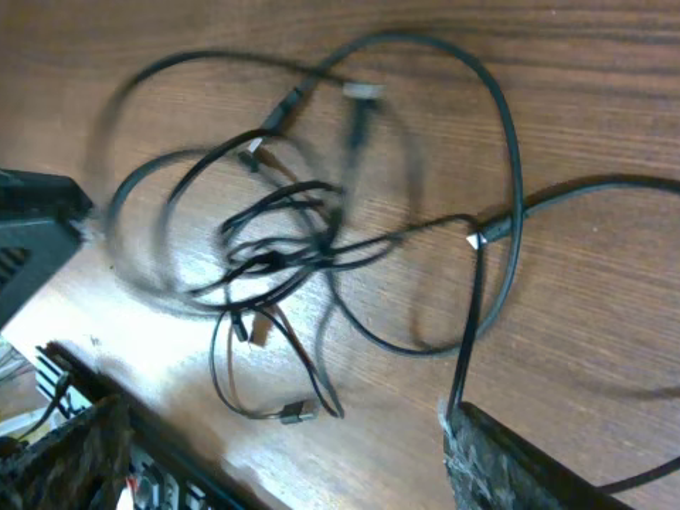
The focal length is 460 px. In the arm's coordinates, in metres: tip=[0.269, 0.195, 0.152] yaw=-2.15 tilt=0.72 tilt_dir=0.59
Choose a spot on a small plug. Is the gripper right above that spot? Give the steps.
Small plug: at (301, 411)
Spot straight below the gripper: (509, 283)
Error right in the image: about -0.127 m
Error up in the image: about -0.111 m
Image right, in the arm's axes = (cos(yaw), sin(yaw)) = (cos(-2.15), sin(-2.15)) = (-0.547, -0.837)
Image up, in the arm's axes = (-sin(yaw), cos(yaw)) = (0.837, -0.547)
Move = error right * image right + error up * image up = -0.127 * (-0.547, -0.837) + (-0.111) * (0.837, -0.547) = (-0.023, 0.167) m
New position = tip + move = (0.269, 0.195) + (-0.023, 0.167) = (0.246, 0.362) m
Distance to move = sqrt((-0.023)^2 + 0.167^2) = 0.169 m
Lined up (within 0.02 m)? 0.169 >= 0.02, so no
